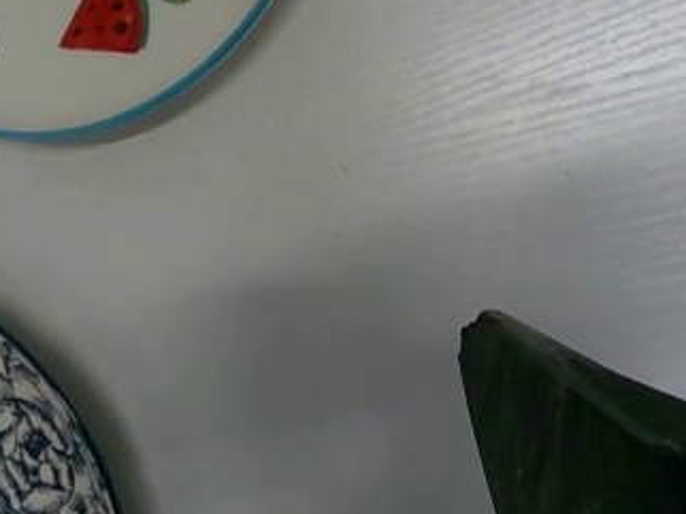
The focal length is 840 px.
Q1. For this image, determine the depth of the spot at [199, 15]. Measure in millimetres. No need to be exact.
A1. Around 261 mm.

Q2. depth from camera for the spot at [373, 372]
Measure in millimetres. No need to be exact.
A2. Around 266 mm.

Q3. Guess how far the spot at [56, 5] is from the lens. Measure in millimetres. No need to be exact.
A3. Around 275 mm.

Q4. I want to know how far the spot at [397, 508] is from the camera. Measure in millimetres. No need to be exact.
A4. Around 269 mm.

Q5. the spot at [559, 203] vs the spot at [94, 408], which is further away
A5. The spot at [94, 408].

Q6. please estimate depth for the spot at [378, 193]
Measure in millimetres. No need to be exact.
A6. Around 258 mm.

